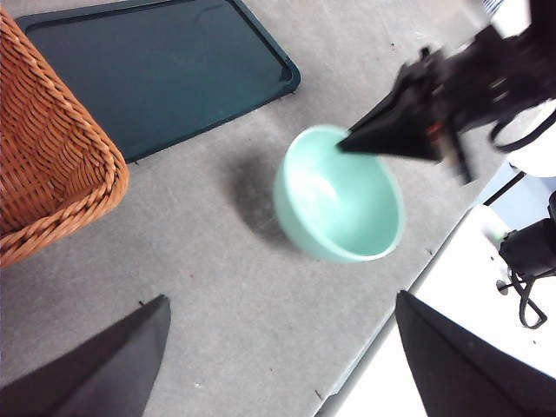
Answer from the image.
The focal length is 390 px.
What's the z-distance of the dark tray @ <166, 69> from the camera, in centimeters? 39.9 cm
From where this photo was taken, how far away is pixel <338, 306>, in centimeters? 37.0 cm
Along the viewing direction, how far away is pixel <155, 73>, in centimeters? 39.0 cm
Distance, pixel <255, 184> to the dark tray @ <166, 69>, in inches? 5.8 in
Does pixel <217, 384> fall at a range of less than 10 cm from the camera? no
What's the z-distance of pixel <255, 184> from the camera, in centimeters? 38.9 cm
